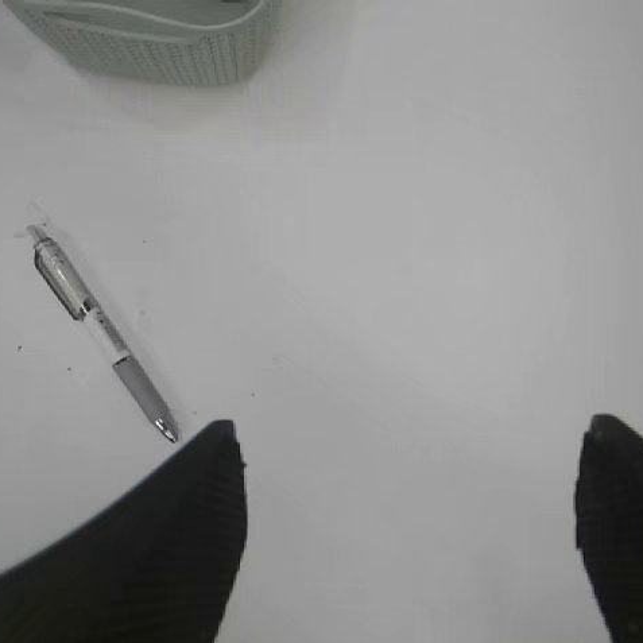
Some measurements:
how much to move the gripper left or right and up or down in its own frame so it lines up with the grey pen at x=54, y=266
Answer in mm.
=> left: 197mm; down: 68mm
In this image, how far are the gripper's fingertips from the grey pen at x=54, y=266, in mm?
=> about 333mm
